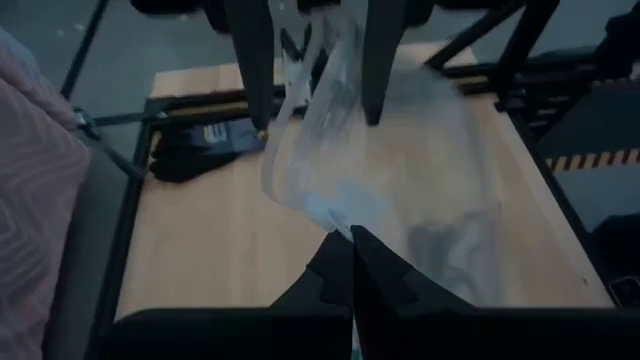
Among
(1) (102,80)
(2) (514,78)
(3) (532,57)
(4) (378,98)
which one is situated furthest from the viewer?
(1) (102,80)

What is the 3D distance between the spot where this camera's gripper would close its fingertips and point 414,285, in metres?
0.04

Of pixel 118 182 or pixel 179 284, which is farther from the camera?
pixel 118 182

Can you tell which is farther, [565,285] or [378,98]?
[565,285]

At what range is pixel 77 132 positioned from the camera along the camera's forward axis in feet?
5.12

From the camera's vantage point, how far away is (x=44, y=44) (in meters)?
2.08

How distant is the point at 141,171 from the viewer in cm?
58.9

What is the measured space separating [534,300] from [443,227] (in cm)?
15.8

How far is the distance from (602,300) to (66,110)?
1.67 meters

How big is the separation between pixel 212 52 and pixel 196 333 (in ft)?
7.19

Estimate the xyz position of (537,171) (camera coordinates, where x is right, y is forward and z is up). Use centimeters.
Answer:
(38.5, 57.2, 2.0)

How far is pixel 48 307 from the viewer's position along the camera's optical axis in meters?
1.05

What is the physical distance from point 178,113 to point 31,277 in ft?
2.76

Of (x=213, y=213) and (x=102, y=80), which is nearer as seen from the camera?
(x=213, y=213)

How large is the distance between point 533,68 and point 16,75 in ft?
4.88

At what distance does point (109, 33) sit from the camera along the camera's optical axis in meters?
2.13

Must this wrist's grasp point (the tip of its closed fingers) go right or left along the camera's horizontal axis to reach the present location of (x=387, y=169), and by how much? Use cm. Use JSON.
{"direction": "right", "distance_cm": 10.8}

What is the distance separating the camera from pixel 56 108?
46.77 inches

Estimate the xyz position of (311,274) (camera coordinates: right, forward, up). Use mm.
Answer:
(-2, 71, -20)

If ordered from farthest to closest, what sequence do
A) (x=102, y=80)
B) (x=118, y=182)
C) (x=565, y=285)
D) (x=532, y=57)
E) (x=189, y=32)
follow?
(x=189, y=32) → (x=102, y=80) → (x=118, y=182) → (x=532, y=57) → (x=565, y=285)

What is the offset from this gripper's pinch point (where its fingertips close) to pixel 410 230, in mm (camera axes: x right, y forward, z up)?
(132, 411, -57)

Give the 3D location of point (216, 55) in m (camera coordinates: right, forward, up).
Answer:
(-0.639, 1.951, 0.772)

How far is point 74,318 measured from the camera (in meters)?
1.10

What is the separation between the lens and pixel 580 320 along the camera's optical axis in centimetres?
3.5

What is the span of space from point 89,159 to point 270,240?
1129 millimetres

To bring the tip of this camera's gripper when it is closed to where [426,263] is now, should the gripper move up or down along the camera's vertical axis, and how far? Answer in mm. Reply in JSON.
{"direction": "down", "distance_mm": 103}

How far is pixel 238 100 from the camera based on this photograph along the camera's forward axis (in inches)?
26.89
